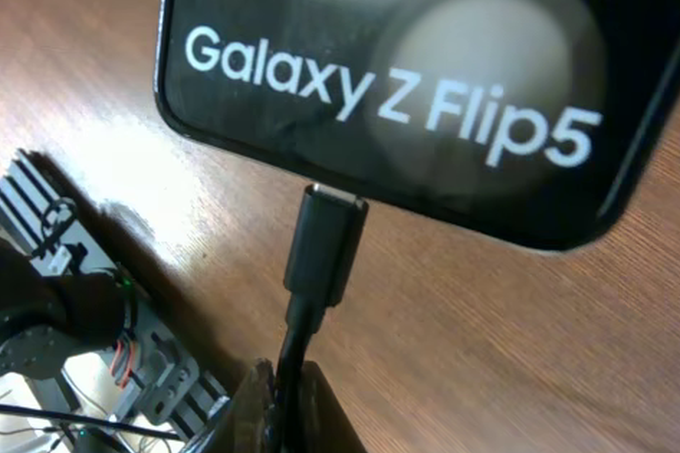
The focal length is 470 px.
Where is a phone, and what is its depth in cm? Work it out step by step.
Location: (455, 82)
Endpoints: (158, 102), (674, 102)
Size in the image = 674 - 158 = 516 px
True size ≈ 6.9 cm
Distance = focal length × true size / size in the image = 470 × 6.9 / 516 = 6.3 cm
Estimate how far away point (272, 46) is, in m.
0.067
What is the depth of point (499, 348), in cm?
28.7
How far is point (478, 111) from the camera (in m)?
0.058
